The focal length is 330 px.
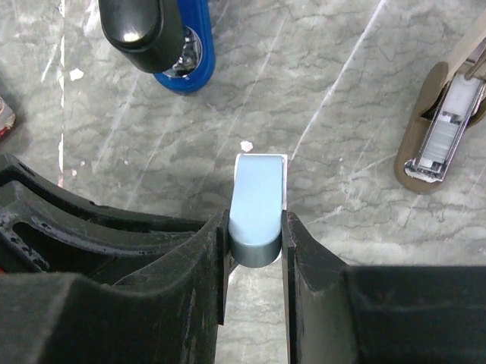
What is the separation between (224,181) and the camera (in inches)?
7.90

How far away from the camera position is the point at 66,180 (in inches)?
8.64

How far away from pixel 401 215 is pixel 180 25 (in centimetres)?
15.4

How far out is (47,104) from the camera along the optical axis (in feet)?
0.701

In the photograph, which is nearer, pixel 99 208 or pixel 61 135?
pixel 99 208

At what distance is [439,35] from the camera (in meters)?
0.166

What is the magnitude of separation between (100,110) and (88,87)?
0.015 meters

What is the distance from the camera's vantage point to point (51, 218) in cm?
10.5

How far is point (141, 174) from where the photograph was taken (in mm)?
209

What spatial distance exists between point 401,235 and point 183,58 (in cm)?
15.9

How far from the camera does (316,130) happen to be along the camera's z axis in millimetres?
186

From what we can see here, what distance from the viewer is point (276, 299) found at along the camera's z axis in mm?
206

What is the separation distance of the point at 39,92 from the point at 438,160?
0.236 m

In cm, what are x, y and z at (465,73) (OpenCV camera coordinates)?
(10.5, -5.1, 14.6)

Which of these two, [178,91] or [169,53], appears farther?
[178,91]

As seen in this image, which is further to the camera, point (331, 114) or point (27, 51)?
point (27, 51)

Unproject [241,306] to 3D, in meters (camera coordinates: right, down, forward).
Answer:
(-0.001, 0.080, 0.211)
